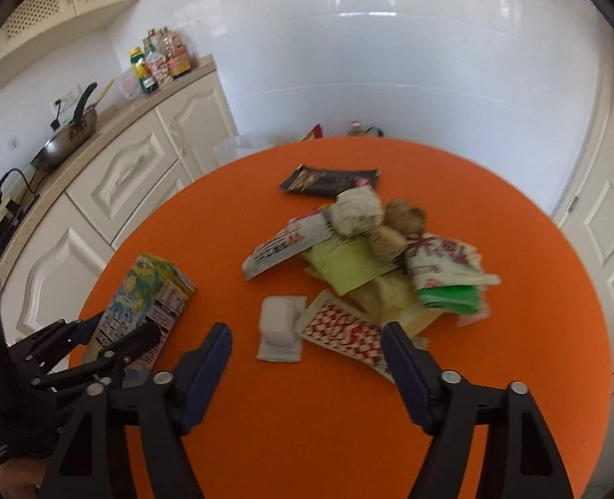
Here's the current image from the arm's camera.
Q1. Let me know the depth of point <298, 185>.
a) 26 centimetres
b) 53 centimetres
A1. a

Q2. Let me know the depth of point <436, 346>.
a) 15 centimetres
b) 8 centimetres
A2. a

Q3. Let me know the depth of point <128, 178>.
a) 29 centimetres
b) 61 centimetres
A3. b

